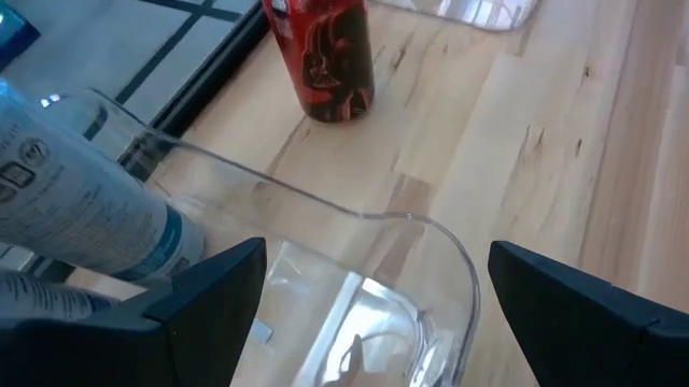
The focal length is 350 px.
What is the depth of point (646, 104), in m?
0.265
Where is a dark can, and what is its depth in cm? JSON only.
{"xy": [319, 27], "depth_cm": 21.0}
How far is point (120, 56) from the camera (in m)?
1.737
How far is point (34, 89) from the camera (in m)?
1.711
